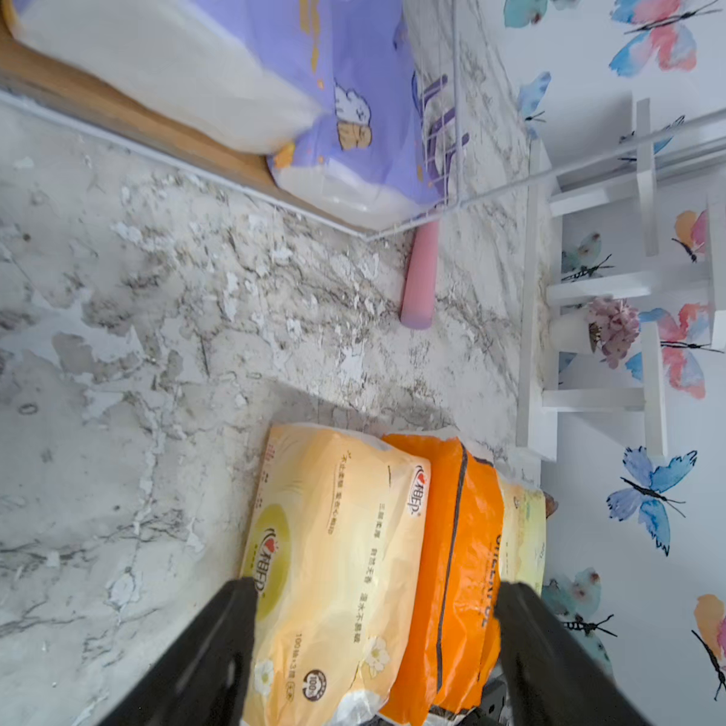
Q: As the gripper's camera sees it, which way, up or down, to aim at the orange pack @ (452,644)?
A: The gripper should go down.
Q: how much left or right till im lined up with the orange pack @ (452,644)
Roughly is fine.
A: Just about 5 cm to the right.
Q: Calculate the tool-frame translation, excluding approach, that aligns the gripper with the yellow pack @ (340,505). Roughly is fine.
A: Move 2 cm to the left and 5 cm down.
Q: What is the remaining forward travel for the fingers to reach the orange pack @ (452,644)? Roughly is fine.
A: 9 cm from the fingertips.
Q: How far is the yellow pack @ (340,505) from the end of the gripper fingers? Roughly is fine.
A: About 10 cm from the yellow pack @ (340,505).
